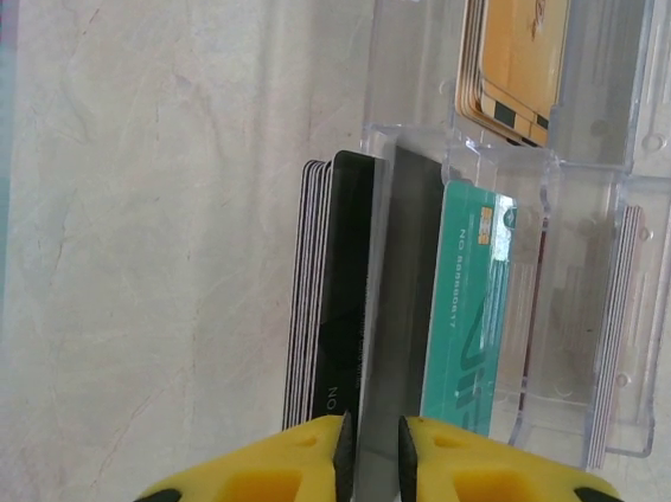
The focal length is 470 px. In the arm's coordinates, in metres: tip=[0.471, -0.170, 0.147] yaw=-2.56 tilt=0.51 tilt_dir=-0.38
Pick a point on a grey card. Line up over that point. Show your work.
Grey card: at (397, 311)
Where the gripper would land: (399, 410)
Offset right in the image ≈ -0.002 m
Offset up in the image ≈ 0.023 m
Image right, in the arm's axes = (cos(yaw), sin(yaw)) = (cos(-2.56), sin(-2.56)) = (-0.836, -0.549)
Image up, in the arm's axes = (-sin(yaw), cos(yaw)) = (0.549, -0.836)
Move = offset right × image right + offset up × image up = -0.002 × (-0.836, -0.549) + 0.023 × (0.549, -0.836) = (0.014, -0.018) m
Target = tip + move = (0.471, -0.170) + (0.014, -0.018) = (0.485, -0.188) m
Distance to move = √(0.014² + (-0.018)²) = 0.023 m
Lined up to begin with (within 0.02 m)? 0.023 ≥ 0.02, so no
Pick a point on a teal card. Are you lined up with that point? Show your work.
Teal card: at (474, 323)
Where the gripper would land: (399, 410)
Offset right in the image ≈ 0.014 m
Offset up in the image ≈ 0.016 m
Image right, in the arm's axes = (cos(yaw), sin(yaw)) = (cos(-2.56), sin(-2.56)) = (-0.836, -0.549)
Image up, in the arm's axes = (-sin(yaw), cos(yaw)) = (0.549, -0.836)
Move = offset right × image right + offset up × image up = 0.014 × (-0.836, -0.549) + 0.016 × (0.549, -0.836) = (-0.003, -0.021) m
Target = tip + move = (0.471, -0.170) + (-0.003, -0.021) = (0.468, -0.191) m
Distance to move = √((-0.003)² + (-0.021)²) = 0.021 m
Lined up (within 0.02 m)? 0.021 ≥ 0.02, so no
